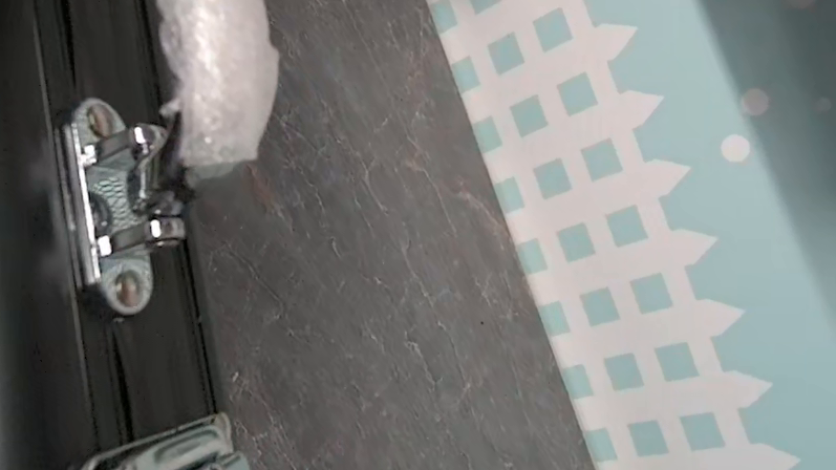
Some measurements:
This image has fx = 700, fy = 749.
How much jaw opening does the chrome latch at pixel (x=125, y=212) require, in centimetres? 1.8
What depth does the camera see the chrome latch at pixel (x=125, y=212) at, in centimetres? 11.9
